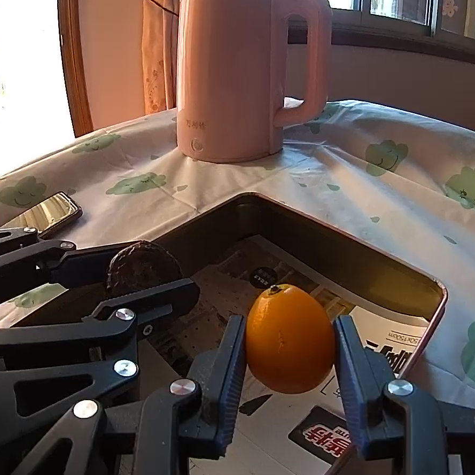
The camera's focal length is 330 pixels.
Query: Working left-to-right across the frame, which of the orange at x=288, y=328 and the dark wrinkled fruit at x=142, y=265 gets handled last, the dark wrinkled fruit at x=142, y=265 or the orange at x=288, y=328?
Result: The orange
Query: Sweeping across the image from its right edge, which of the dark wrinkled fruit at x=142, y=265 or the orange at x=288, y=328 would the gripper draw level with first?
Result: The orange
